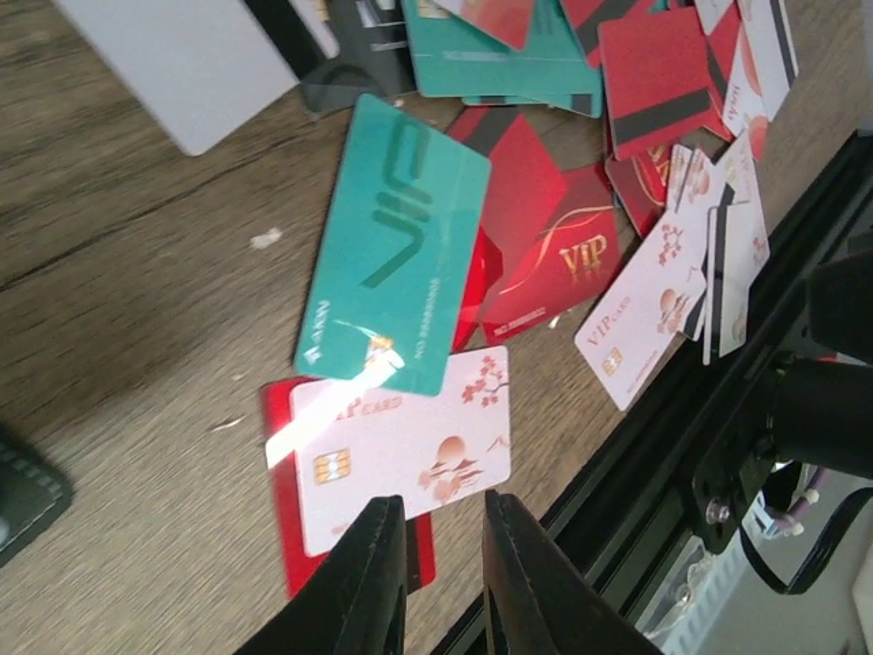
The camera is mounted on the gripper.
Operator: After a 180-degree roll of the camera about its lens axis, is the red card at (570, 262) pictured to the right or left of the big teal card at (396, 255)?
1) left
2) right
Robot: 1
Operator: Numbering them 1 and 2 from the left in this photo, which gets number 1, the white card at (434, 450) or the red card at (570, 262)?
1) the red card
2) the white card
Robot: 2
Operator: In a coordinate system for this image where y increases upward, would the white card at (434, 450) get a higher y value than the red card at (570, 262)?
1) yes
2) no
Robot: 2
